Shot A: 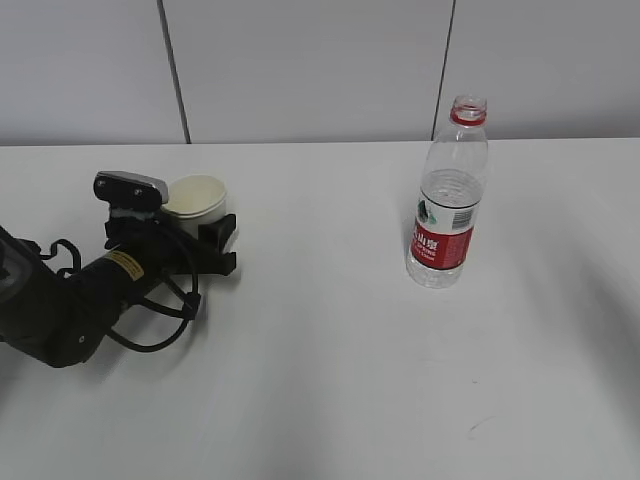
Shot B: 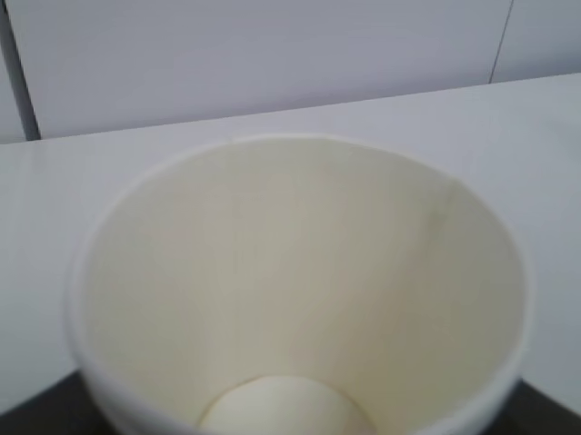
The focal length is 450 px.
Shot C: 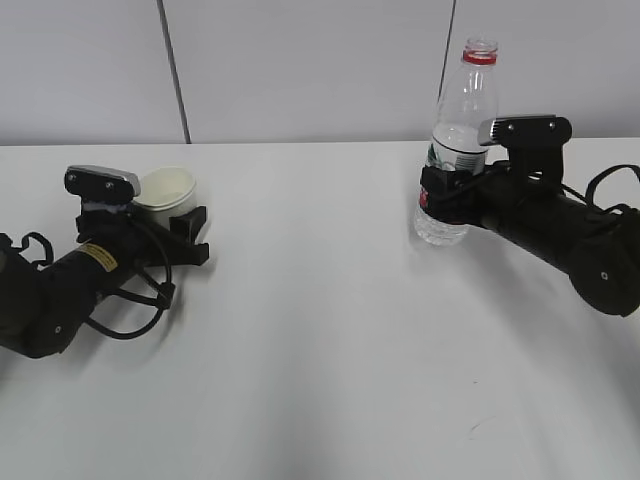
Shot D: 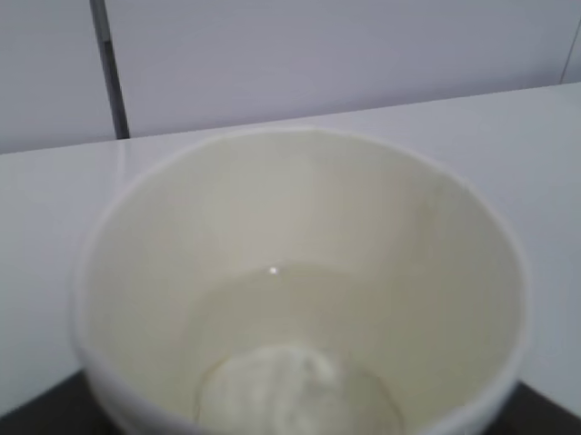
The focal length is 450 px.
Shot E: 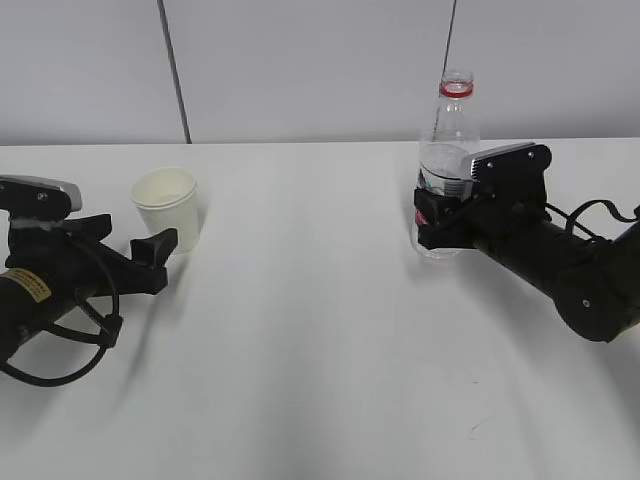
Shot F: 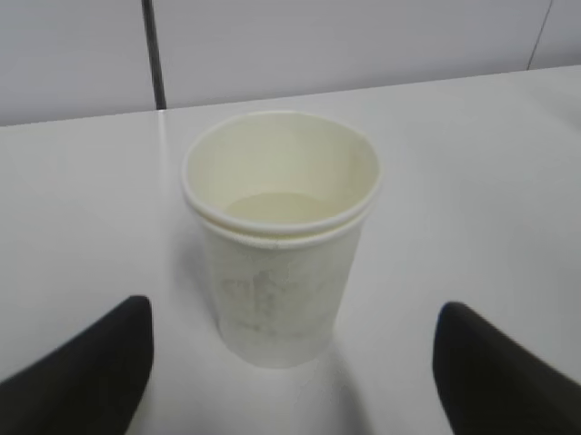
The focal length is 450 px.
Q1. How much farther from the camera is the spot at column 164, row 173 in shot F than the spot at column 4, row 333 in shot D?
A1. 13.4 centimeters

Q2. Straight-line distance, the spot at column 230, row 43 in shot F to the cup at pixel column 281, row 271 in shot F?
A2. Approximately 27.0 centimeters

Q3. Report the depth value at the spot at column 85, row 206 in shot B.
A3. Approximately 21.6 centimeters

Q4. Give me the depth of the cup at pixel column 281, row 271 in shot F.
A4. Approximately 13.7 centimeters

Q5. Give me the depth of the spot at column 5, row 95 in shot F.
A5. Approximately 32.7 centimeters

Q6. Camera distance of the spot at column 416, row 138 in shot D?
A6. Approximately 29.5 centimeters

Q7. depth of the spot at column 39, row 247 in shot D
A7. Approximately 19.3 centimeters

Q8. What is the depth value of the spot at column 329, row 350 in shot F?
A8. Approximately 19.0 centimeters

